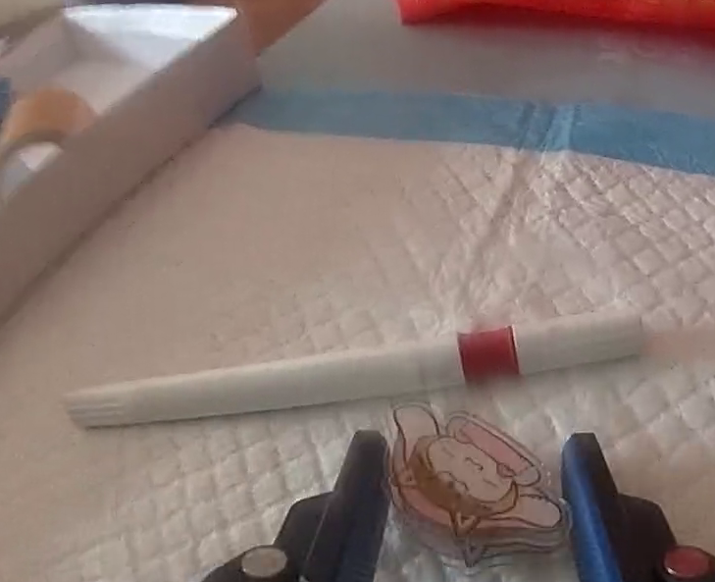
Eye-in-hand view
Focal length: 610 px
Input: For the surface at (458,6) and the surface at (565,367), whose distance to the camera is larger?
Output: the surface at (458,6)
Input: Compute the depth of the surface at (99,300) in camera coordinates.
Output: roughly 0.208 m
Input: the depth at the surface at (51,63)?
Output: roughly 0.404 m
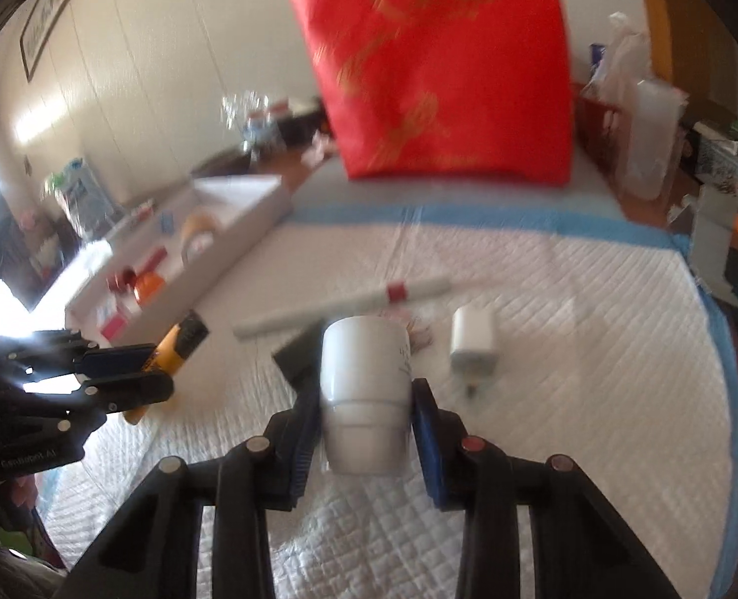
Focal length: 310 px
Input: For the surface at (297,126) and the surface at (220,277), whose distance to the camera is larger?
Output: the surface at (297,126)
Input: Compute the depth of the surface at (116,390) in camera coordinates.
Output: roughly 0.106 m
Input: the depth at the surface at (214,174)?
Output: roughly 0.469 m
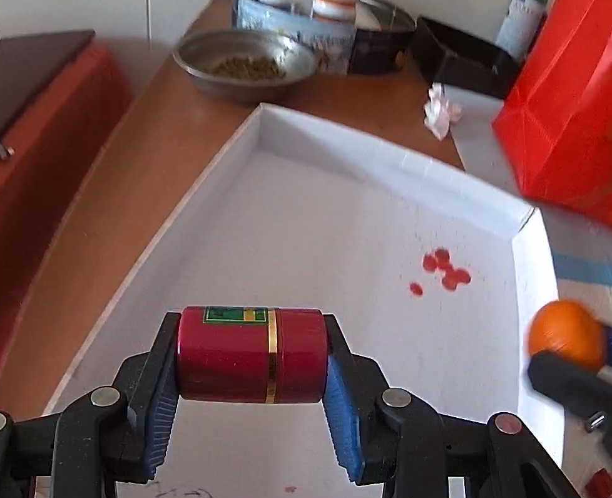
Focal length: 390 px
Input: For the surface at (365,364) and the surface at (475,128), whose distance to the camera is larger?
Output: the surface at (475,128)
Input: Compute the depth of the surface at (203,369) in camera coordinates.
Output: roughly 0.094 m
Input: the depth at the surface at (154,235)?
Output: roughly 0.240 m
